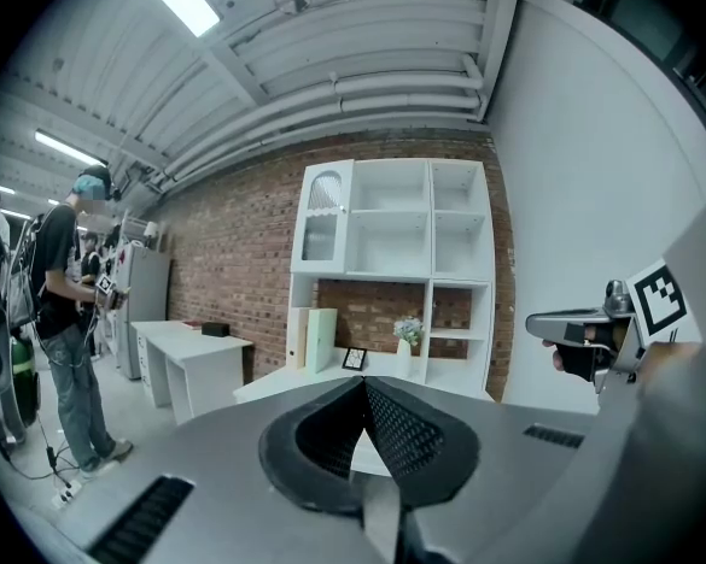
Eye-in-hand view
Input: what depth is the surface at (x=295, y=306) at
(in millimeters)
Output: 971 millimeters
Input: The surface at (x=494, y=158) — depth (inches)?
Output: 40.0 inches
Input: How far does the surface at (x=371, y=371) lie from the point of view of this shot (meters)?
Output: 0.931 meters
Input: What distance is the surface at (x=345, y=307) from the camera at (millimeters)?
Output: 1176 millimeters
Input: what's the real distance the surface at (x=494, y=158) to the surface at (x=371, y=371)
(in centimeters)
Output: 175.1 centimeters
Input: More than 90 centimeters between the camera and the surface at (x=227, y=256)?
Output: yep
